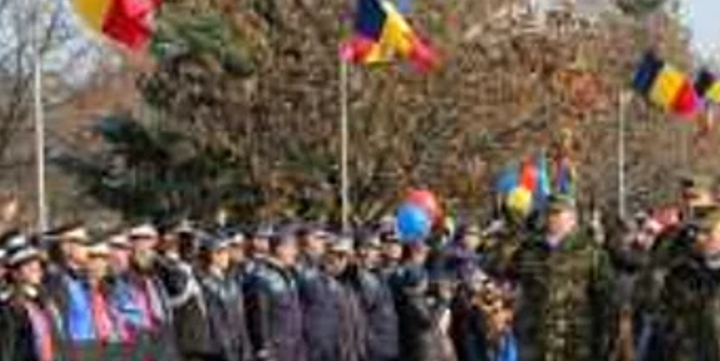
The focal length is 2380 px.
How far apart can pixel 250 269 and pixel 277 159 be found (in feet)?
50.8

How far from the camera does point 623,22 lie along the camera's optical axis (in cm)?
5545

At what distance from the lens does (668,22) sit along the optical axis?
57.4 metres

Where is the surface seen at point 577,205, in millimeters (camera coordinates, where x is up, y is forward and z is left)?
(-163, 15210, -1392)

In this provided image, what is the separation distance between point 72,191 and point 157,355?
1394 inches

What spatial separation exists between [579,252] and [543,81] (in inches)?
795

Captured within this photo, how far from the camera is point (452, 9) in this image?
3388 cm

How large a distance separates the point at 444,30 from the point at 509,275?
63.6 feet

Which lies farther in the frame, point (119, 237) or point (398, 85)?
point (398, 85)

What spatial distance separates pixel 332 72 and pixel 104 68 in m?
19.7

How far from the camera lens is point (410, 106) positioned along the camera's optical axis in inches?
1293

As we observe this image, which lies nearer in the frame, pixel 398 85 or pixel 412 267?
pixel 412 267

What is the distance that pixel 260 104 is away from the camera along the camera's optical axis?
3361 cm

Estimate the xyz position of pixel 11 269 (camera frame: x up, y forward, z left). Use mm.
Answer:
(-532, 14444, 2090)

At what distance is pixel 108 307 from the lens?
50.4ft

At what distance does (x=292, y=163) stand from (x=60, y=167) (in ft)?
32.5

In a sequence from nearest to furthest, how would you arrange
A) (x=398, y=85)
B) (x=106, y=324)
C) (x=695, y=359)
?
(x=695, y=359) < (x=106, y=324) < (x=398, y=85)

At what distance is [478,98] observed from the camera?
108ft

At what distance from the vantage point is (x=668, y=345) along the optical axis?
41.5 ft

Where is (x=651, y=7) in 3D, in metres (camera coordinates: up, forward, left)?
(4.75, 64.92, -7.98)

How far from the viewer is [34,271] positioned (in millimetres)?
14516

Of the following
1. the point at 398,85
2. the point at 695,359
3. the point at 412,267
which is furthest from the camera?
the point at 398,85
